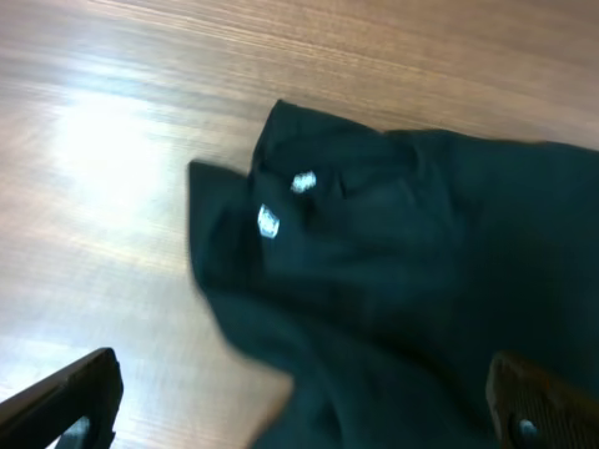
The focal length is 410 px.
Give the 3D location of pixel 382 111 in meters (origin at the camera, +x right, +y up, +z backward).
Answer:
(0.066, 0.090, -0.322)

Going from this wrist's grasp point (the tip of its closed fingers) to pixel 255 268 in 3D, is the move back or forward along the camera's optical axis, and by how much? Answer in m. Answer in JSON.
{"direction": "forward", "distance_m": 0.206}

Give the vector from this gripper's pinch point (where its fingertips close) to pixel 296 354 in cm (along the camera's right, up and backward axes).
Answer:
(-0.3, -6.2, -20.2)

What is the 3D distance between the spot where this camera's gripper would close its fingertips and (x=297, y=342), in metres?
0.203

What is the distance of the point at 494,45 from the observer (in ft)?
1.057

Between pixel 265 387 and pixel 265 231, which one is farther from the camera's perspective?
pixel 265 387

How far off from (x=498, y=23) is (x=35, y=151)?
0.380 meters

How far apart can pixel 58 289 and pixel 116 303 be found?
0.047m

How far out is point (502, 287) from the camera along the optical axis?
33.1 cm

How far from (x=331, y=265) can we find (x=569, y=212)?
0.206 meters

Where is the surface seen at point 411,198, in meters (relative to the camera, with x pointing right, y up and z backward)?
(0.085, 0.019, -0.308)

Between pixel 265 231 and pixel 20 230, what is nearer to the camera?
pixel 265 231

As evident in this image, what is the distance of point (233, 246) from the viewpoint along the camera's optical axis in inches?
11.59

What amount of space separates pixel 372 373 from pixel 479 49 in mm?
271

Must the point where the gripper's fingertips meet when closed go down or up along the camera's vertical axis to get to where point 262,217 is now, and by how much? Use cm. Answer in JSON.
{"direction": "up", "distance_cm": 3.9}

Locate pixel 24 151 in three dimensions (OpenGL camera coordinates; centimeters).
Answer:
(-21.3, 5.6, -31.4)

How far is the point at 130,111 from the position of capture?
0.315 meters

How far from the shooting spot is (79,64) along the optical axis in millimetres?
312

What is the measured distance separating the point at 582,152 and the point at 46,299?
0.449 metres

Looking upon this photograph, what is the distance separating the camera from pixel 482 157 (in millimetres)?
319

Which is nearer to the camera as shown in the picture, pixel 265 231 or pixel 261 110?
pixel 265 231

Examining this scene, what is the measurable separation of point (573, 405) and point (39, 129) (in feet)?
1.196

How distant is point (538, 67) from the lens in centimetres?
32.5

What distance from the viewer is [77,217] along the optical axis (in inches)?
12.55

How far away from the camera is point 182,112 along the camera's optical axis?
31.7 centimetres
